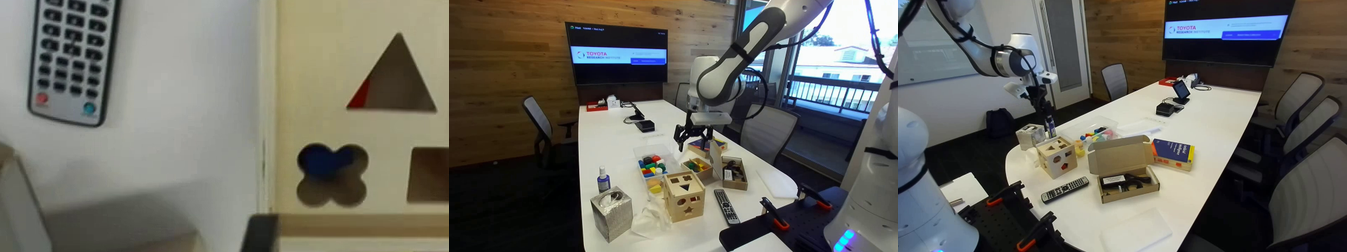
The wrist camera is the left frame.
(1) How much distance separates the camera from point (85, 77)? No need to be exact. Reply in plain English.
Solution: Point (85, 77) lies at roughly 17 in from the camera.
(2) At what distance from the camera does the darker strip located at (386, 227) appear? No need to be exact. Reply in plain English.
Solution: The distance from the camera to the darker strip located at (386, 227) is 14 in.
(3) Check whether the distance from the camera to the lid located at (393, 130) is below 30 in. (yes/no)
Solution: yes
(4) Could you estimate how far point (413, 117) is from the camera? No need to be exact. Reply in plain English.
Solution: The camera sees point (413, 117) at a depth of 13 in.
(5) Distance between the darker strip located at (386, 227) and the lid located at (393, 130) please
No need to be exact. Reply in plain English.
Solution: The lid located at (393, 130) lies at a distance from the darker strip located at (386, 227) of about 2 in.
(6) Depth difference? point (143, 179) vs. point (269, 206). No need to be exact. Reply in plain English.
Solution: Relative to point (269, 206), point (143, 179) is further back by 5 in.
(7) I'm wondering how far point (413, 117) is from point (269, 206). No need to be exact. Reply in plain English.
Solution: The distance from point (269, 206) to point (413, 117) is 4 in.
